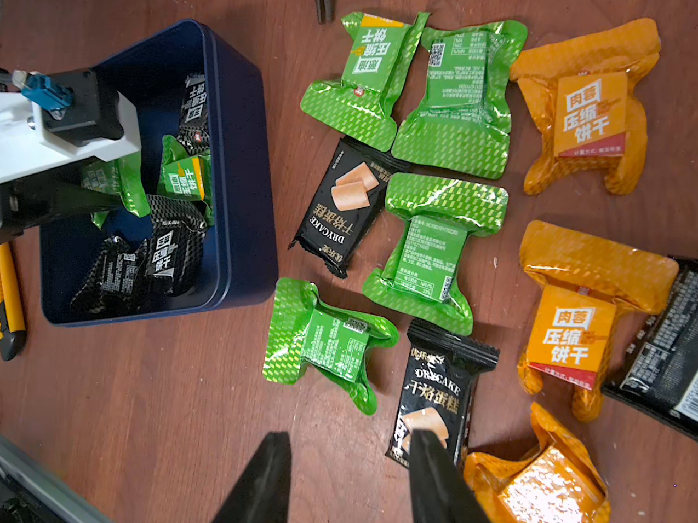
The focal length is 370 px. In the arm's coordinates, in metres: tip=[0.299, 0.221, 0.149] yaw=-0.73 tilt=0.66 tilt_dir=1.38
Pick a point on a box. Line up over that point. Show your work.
Box: at (242, 179)
Where the gripper would land: (438, 365)
Gap right in the image ≈ -0.127 m
Gap up in the image ≈ 0.106 m
Image right, in the arm's axes = (cos(yaw), sin(yaw)) = (cos(-0.73), sin(-0.73)) = (0.745, -0.667)
Image up, in the arm's axes = (-sin(yaw), cos(yaw)) = (0.667, 0.745)
Move = gap right × image right + gap up × image up = -0.127 × (0.745, -0.667) + 0.106 × (0.667, 0.745) = (-0.024, 0.164) m
Goal = tip + move = (0.299, 0.221) + (-0.024, 0.164) = (0.275, 0.385) m
Distance to move = √((-0.024)² + 0.164²) = 0.166 m
Lined up already (within 0.02 m)? 0.166 ≥ 0.02, so no
